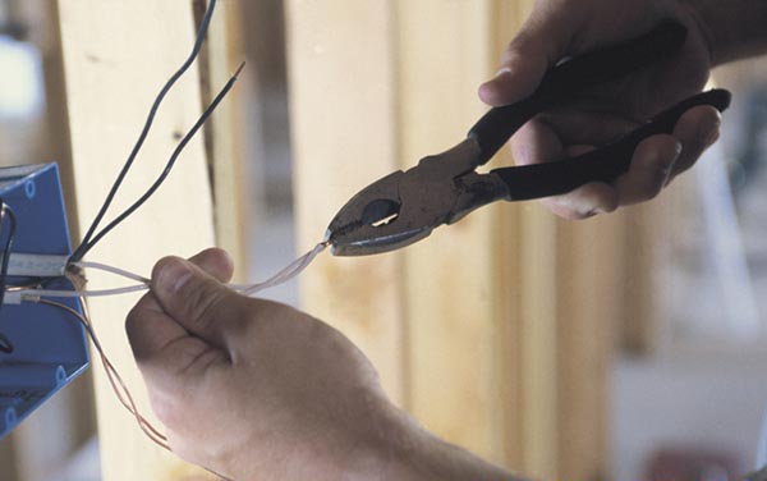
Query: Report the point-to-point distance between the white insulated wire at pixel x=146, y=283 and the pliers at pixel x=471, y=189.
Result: Approx. 7.1in
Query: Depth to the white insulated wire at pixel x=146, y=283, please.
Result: Approx. 23.1in
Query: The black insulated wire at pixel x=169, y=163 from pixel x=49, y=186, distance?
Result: Approx. 2.4in
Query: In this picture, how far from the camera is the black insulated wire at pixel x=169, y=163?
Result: Approx. 23.7in
